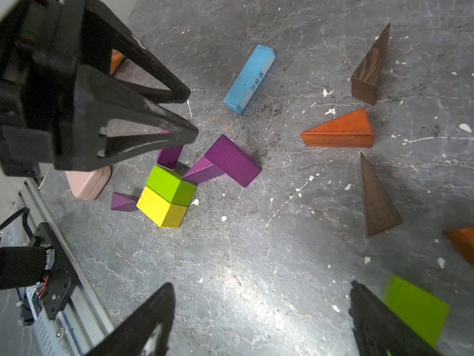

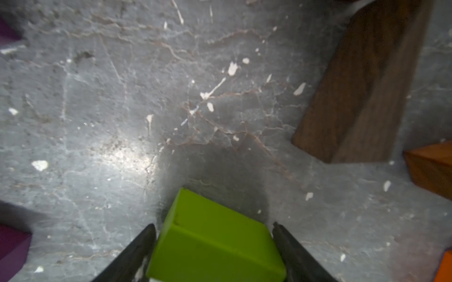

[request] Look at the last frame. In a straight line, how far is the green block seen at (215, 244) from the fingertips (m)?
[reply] The green block seen at (215, 244) is 0.028 metres away.
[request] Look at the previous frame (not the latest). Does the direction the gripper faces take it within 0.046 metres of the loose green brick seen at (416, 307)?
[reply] No
